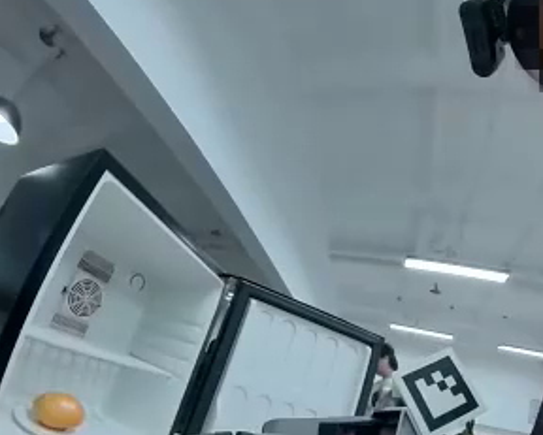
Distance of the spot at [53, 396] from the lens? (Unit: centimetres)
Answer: 32.4 cm
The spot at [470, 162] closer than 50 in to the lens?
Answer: No
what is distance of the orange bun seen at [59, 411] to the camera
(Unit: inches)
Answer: 12.3 in
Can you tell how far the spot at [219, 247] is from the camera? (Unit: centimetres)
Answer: 375.9 cm
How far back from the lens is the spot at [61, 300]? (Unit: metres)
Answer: 0.457 m
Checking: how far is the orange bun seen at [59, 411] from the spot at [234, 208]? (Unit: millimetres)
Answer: 1862 mm
